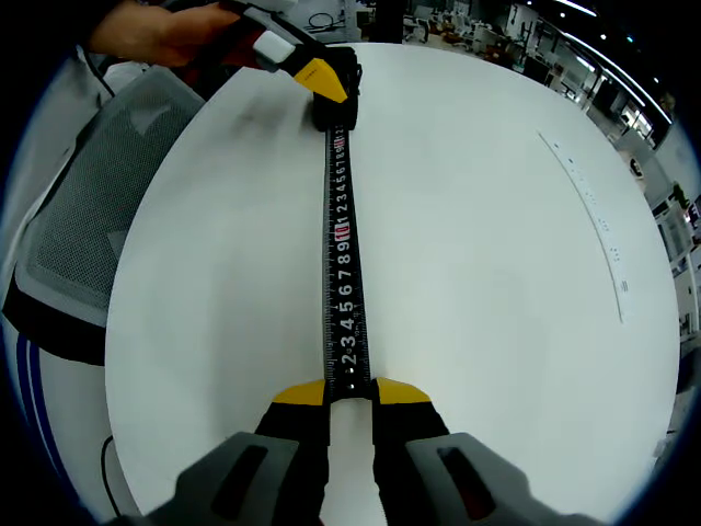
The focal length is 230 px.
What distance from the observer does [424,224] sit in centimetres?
16.4

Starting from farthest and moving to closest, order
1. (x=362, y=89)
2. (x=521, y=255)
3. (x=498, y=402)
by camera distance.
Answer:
(x=362, y=89) → (x=521, y=255) → (x=498, y=402)

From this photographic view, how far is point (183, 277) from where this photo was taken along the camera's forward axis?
154 millimetres

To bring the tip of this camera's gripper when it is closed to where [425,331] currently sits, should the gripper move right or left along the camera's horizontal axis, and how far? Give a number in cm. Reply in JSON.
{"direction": "right", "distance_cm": 4.0}

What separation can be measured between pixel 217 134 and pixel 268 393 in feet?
1.012

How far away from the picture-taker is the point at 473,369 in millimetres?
125

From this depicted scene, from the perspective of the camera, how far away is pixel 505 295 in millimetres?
142

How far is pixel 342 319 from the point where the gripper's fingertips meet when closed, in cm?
3.7

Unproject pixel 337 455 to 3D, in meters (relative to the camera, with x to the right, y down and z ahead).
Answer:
(-0.010, 0.112, 0.109)

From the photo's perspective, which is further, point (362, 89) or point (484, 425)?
point (362, 89)

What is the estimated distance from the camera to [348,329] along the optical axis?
4.87 inches

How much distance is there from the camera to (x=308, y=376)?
0.128 meters

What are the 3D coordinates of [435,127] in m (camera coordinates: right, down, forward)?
(0.090, -0.161, 0.212)

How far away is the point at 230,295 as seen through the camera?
0.485 ft

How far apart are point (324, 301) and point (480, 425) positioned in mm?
133

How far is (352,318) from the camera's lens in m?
0.126

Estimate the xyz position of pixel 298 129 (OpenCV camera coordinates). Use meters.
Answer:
(-0.061, -0.154, 0.214)

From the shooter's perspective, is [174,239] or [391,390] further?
[174,239]

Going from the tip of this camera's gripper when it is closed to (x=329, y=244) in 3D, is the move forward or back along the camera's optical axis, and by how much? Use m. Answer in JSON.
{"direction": "forward", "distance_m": 0.026}

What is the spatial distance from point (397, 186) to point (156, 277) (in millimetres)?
231

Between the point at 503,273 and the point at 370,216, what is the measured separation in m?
0.110

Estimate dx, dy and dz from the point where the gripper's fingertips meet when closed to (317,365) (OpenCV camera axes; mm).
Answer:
(-27, -5, 5)

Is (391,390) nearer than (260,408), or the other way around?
(391,390)

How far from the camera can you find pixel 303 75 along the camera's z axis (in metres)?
0.138

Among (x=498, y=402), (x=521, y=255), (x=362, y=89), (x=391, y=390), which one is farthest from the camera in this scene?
(x=362, y=89)

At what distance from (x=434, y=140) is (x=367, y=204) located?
114 millimetres

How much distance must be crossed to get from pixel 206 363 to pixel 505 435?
21.7 centimetres
